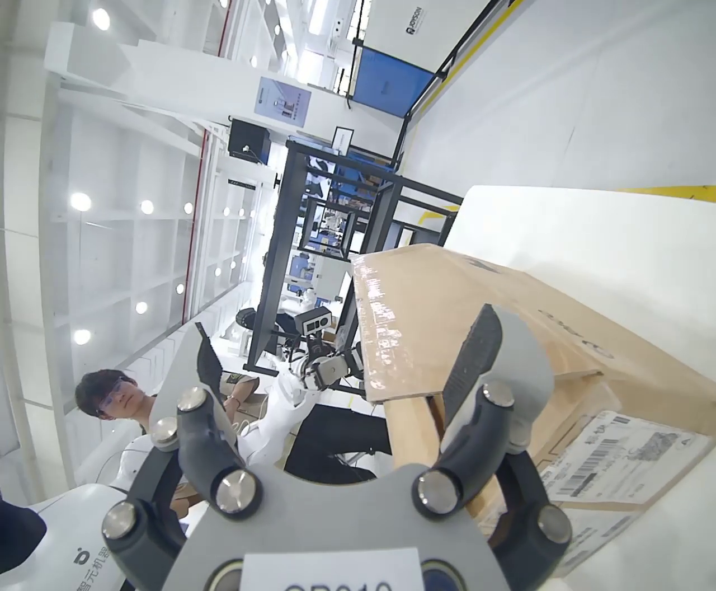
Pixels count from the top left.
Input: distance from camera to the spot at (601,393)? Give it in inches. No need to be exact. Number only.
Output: 5
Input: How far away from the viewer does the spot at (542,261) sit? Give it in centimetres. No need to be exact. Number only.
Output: 38
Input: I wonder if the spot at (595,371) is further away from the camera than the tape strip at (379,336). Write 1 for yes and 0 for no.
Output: 0
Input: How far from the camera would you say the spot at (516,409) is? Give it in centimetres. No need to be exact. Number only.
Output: 7
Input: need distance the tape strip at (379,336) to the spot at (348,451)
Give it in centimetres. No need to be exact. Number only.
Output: 105
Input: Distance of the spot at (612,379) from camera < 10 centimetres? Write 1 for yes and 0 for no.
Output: 0
